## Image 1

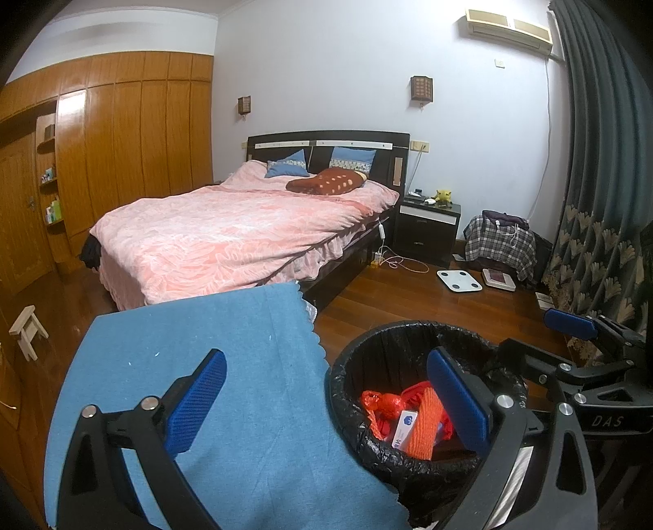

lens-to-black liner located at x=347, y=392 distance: 13.5 inches
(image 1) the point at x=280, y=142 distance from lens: 96.6 inches
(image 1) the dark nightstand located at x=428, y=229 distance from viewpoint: 69.9 inches
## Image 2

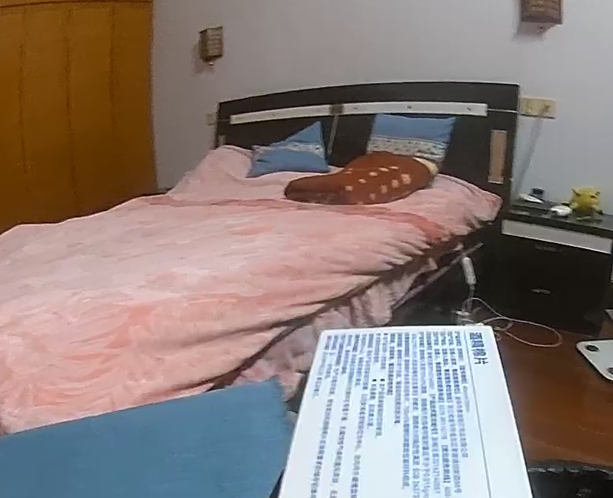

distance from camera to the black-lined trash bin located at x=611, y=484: 11.7 inches
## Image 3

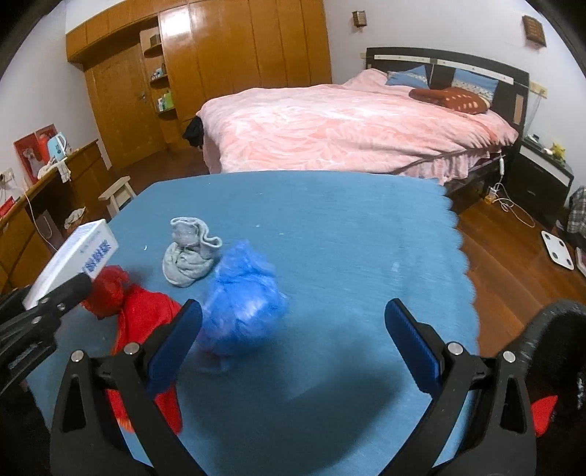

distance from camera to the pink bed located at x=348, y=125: 21.5 inches
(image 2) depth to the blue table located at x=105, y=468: 16.4 inches
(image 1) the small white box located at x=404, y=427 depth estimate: 14.3 inches
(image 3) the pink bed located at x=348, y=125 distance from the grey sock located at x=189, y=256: 21.3 inches
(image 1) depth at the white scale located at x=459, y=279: 65.1 inches
